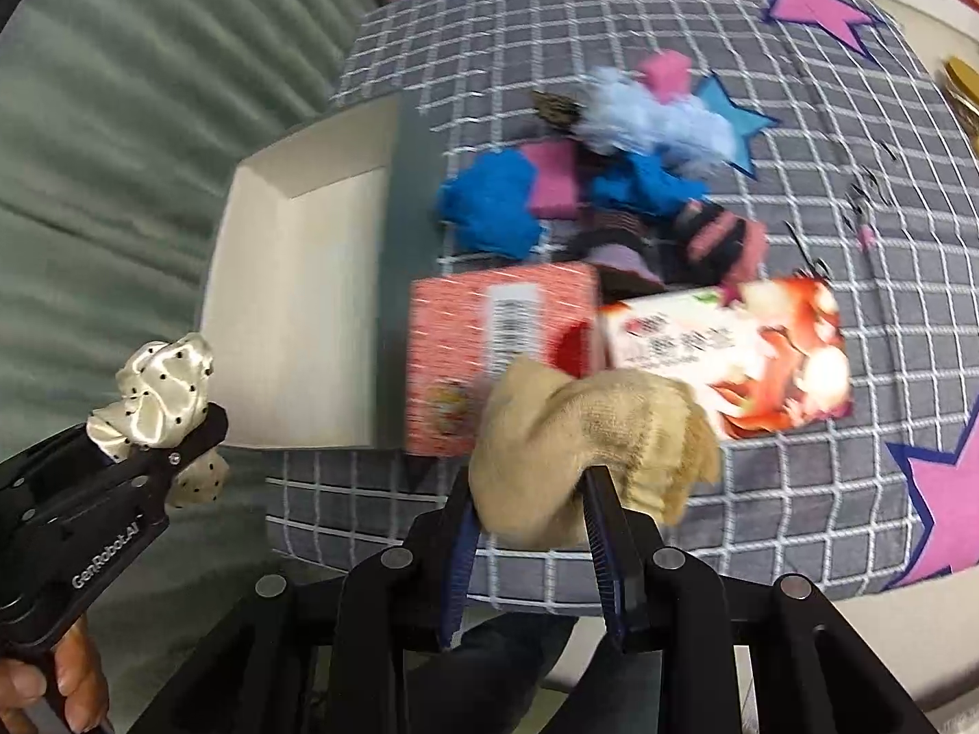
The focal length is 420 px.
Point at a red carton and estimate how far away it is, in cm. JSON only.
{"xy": [473, 323], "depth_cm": 17.1}
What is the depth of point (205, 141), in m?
0.59
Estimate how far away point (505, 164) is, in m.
0.28
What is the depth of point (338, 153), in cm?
34.1
